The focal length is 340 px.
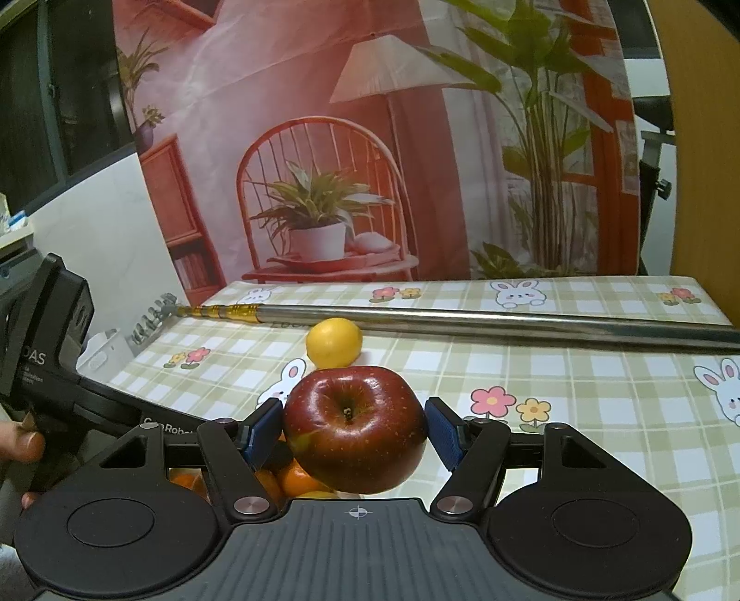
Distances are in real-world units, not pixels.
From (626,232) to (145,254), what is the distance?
1612 mm

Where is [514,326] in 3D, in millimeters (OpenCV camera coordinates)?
(168, 3, 341)

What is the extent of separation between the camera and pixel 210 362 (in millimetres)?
460

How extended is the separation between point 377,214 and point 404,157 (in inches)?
5.46

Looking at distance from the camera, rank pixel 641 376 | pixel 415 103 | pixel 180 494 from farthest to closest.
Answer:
pixel 415 103
pixel 641 376
pixel 180 494

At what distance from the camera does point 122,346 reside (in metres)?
1.136

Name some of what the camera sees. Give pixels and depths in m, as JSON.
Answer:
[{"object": "red apple", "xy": [355, 428], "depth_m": 0.116}]

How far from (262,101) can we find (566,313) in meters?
0.715

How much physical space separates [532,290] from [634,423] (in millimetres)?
264

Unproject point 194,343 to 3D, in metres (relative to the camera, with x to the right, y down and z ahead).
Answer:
(-0.266, 0.033, 0.525)

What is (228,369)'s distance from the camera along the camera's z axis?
0.433m

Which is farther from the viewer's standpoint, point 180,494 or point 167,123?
point 167,123

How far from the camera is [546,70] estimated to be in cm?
43.0

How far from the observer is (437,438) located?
11.7 centimetres

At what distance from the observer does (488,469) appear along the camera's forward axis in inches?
2.70

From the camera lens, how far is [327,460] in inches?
4.52

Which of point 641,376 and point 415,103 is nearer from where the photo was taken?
point 641,376

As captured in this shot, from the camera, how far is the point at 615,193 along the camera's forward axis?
1.629 feet
